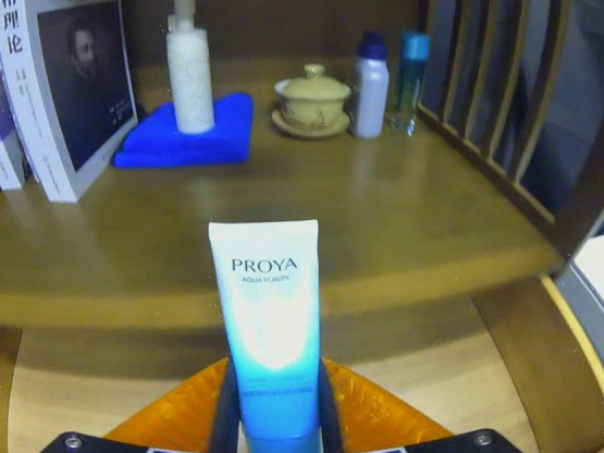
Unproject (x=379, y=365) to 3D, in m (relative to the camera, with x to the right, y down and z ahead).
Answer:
(0.072, 0.144, 0.297)

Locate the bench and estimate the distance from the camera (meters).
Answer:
(420, 221), 0.278 meters

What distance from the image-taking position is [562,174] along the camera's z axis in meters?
0.247

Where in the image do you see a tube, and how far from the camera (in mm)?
(268, 329), 120 mm

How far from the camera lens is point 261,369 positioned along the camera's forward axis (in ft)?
0.399

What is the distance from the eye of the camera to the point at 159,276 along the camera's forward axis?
0.220 metres

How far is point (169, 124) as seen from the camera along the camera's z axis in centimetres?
35.9

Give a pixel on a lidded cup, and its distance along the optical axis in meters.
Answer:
(312,100), 0.338 meters

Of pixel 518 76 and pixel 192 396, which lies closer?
pixel 192 396

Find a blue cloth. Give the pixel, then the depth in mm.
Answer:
(223, 139), 340 mm

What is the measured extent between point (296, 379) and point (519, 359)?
26.7 centimetres

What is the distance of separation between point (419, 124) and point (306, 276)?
0.399 m

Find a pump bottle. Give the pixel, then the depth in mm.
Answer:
(188, 63), 303 mm

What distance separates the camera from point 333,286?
222 mm

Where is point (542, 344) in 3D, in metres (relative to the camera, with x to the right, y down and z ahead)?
(0.209, 0.118, 0.240)

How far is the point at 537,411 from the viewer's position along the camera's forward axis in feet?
0.748

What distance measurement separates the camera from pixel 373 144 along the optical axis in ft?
1.266

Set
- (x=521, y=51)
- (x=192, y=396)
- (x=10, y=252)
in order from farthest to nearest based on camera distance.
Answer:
(x=521, y=51)
(x=10, y=252)
(x=192, y=396)

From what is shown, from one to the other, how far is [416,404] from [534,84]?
13.27 inches

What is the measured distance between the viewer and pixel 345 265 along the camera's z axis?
238 mm

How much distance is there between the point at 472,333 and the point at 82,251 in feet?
1.203

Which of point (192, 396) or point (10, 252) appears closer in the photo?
point (192, 396)
